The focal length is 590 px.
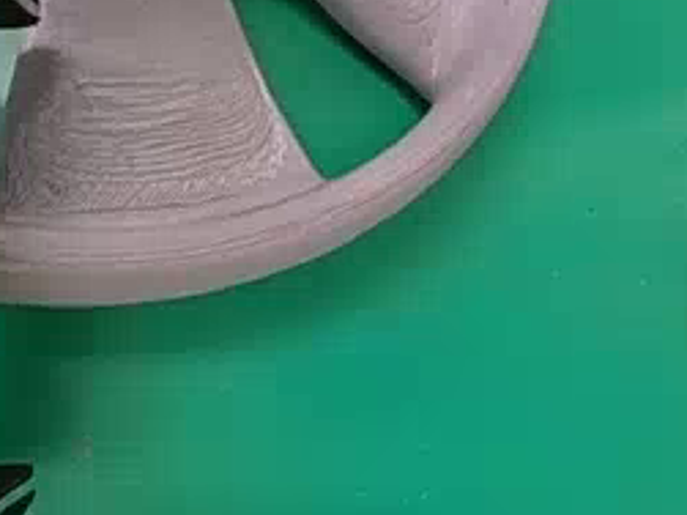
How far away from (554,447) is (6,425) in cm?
17.9

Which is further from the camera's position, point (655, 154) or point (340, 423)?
point (655, 154)

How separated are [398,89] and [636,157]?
0.116 m

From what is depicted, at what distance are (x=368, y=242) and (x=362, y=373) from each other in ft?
0.144

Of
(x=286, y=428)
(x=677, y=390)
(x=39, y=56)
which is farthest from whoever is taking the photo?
(x=677, y=390)

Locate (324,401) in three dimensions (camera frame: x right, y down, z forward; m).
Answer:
(-0.006, 0.045, 0.188)

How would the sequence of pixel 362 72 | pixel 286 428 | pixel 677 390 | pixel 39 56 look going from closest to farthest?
pixel 39 56 → pixel 286 428 → pixel 362 72 → pixel 677 390

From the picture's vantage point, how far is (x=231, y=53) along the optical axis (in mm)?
175

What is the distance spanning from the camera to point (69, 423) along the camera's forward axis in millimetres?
161

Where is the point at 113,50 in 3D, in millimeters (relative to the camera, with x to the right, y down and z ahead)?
(-65, -59, 164)

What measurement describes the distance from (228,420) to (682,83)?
0.815 ft

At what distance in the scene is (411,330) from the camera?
203 millimetres

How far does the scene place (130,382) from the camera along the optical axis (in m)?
0.168

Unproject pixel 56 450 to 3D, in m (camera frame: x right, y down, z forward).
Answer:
(-0.078, 0.053, 0.159)

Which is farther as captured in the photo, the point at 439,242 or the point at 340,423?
the point at 439,242

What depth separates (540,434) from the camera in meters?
0.216

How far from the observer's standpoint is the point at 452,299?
0.211m

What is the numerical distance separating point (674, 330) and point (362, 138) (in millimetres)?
155

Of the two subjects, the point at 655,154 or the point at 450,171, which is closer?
the point at 450,171

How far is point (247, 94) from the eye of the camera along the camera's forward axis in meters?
0.174

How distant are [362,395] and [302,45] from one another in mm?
119

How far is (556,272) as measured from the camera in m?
0.229

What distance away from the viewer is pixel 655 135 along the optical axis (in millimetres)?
260
